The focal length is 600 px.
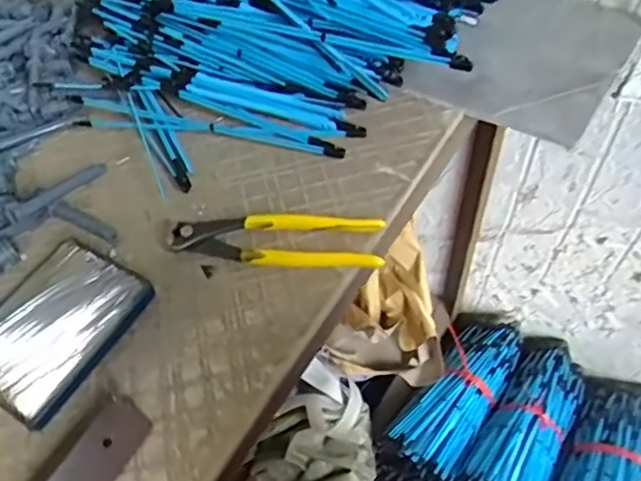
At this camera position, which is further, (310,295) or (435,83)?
(435,83)

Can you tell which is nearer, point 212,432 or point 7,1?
point 212,432

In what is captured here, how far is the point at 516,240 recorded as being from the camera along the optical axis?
0.91m

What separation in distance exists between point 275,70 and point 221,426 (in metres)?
0.31

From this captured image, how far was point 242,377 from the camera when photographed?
40.7 centimetres

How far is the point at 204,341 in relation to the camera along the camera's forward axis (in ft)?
1.39

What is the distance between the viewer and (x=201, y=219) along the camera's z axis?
489mm

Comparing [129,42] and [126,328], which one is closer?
[126,328]

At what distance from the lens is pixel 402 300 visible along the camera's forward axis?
3.002 feet

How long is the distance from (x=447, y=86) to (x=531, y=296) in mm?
547

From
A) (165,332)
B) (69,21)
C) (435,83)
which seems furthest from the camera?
(69,21)

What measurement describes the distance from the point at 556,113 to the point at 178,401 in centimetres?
38.3

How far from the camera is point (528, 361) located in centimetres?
102.0

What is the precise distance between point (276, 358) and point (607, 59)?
15.80 inches

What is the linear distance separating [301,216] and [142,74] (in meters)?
0.22

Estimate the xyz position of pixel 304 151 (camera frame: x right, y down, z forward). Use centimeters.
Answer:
(-1.4, -7.7, 51.9)

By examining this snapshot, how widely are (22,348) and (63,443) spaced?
0.269 feet

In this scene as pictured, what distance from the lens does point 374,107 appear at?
538 mm

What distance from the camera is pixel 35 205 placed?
480mm

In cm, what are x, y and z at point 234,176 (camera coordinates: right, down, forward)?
(-7.5, -5.5, 51.8)

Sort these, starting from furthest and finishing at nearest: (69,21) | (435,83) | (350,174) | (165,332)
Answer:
1. (69,21)
2. (435,83)
3. (350,174)
4. (165,332)

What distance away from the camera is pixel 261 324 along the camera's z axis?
427 mm

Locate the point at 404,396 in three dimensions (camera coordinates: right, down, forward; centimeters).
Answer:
(13.9, 25.9, 100.6)
